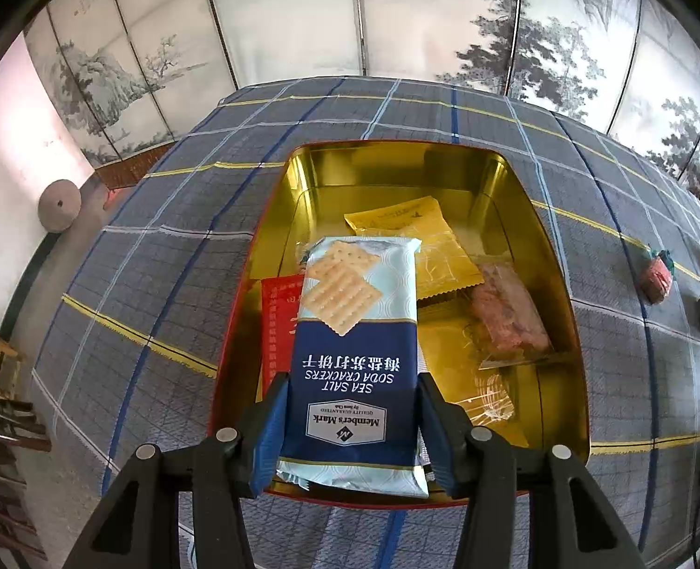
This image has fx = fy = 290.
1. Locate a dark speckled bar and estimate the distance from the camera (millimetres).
The camera can't see the dark speckled bar from here.
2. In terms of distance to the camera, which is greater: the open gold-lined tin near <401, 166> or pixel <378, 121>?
pixel <378, 121>
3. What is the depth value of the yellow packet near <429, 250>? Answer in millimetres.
around 172 millimetres
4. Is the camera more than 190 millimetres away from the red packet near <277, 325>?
no
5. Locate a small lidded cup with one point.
I can't spot any small lidded cup.
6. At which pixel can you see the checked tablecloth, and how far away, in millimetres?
<159, 269>, 223 millimetres
